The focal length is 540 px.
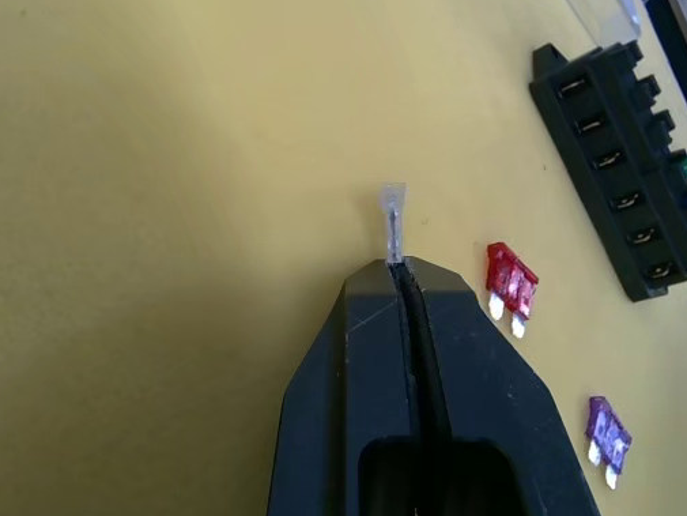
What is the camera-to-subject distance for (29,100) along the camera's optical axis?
7.2 centimetres

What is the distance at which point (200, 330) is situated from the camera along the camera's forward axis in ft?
0.259

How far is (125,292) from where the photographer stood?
74mm

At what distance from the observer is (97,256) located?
73mm

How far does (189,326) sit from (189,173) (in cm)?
2.4

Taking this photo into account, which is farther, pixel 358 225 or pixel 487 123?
pixel 487 123

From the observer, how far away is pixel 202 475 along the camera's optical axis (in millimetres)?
74

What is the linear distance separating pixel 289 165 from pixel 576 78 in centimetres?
14.9

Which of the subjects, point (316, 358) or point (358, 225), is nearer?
point (316, 358)

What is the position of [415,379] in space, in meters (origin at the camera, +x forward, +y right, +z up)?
(0.067, 0.009, -0.015)

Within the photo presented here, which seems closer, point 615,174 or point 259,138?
point 259,138

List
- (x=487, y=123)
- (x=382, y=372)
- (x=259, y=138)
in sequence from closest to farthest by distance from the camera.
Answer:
1. (x=382, y=372)
2. (x=259, y=138)
3. (x=487, y=123)

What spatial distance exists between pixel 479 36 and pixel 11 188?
0.561ft

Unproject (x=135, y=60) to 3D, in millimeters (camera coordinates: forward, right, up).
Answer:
(83, -33, 31)

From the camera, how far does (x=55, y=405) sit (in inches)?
2.57

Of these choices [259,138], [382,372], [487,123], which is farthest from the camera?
[487,123]

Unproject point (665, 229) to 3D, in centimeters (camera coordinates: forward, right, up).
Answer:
(20.2, 12.4, 1.1)

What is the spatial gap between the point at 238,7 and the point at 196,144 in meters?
0.034

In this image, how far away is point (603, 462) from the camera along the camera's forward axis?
0.151 m

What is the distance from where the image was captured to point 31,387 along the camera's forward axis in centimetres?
6.4

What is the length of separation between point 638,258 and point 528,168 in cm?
6.5

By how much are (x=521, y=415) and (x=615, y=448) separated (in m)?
0.120

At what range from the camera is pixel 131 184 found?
78 millimetres
